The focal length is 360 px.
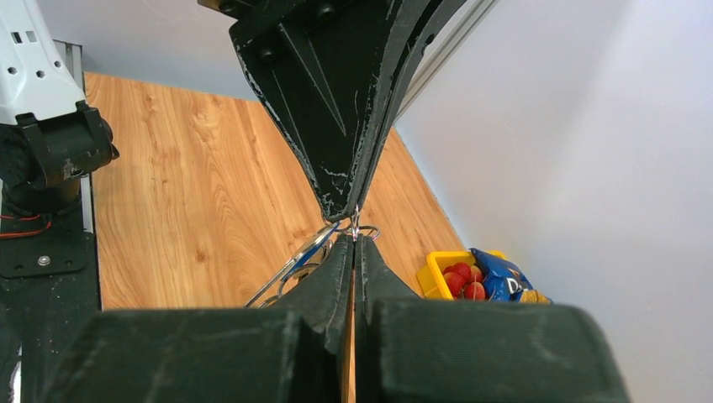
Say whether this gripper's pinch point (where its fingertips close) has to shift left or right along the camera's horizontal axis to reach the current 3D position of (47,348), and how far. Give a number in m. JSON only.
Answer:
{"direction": "left", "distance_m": 0.289}

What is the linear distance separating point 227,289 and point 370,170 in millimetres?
398

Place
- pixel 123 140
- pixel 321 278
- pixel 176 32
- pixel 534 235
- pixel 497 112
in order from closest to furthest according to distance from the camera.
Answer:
pixel 321 278
pixel 123 140
pixel 176 32
pixel 534 235
pixel 497 112

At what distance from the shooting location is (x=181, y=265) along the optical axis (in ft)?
1.53

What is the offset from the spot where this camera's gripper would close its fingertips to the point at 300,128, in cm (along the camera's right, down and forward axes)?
(-1.5, -4.7, -0.1)

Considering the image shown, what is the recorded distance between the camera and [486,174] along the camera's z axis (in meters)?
0.83

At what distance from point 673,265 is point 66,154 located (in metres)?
0.84

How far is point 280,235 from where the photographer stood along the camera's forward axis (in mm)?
583

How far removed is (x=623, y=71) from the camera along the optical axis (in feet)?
2.09

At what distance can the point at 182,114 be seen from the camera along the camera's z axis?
24.46 inches

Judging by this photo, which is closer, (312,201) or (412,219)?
(312,201)

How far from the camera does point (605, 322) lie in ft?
2.14

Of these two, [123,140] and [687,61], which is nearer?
[123,140]

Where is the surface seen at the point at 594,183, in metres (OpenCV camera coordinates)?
(0.452, -0.030, 0.670)

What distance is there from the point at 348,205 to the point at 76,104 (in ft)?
1.10

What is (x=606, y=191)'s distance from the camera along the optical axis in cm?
65.4

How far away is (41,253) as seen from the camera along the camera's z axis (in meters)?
0.38

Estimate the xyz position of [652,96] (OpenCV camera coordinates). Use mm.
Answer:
(509, -176, 607)

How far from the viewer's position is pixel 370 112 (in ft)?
0.44

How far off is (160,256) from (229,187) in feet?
0.53

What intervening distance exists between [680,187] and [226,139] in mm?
765

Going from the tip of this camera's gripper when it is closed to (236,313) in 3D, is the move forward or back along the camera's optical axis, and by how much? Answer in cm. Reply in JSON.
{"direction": "back", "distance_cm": 11.6}

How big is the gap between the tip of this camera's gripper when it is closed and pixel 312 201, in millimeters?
523

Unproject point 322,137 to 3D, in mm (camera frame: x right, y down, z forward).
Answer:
(-12, -25, 144)

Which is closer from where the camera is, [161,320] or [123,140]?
[161,320]

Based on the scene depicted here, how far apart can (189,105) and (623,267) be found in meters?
0.83

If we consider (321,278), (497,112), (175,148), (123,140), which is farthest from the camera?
(497,112)
